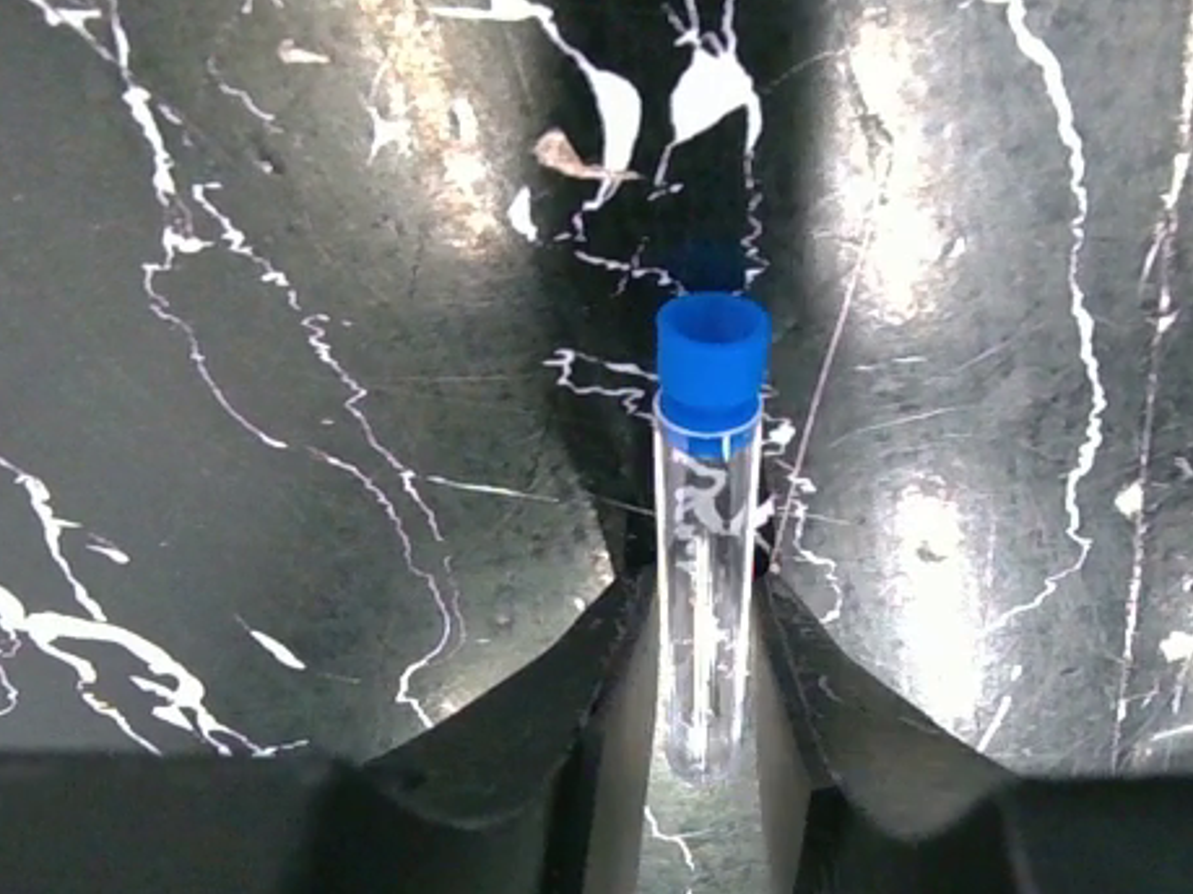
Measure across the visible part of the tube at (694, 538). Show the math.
Actual size ≈ 1.3 cm
Edge pixels: (658, 537), (754, 540)
Size in pixels = √((754 − 658)² + (540 − 537)²) = 96 px
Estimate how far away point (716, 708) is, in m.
0.161
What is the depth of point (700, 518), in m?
0.132
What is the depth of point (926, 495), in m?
0.140
